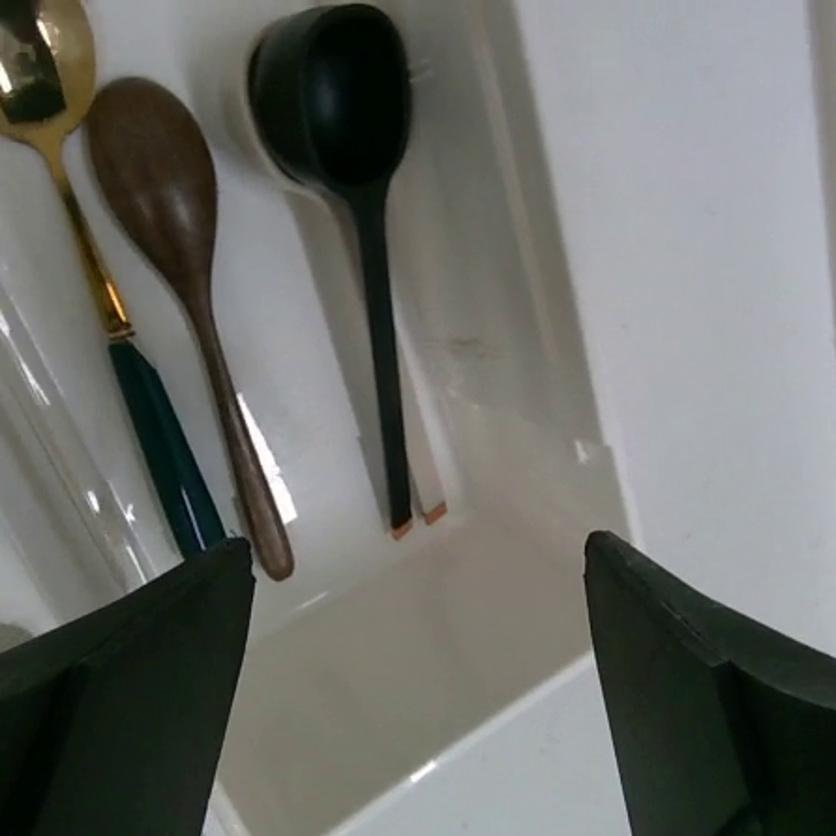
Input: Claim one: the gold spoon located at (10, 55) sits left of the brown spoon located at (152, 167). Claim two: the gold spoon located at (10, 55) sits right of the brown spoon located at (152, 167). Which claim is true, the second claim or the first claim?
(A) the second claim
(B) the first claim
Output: B
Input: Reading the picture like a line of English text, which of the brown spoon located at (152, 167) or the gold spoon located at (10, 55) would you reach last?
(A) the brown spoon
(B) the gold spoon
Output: A
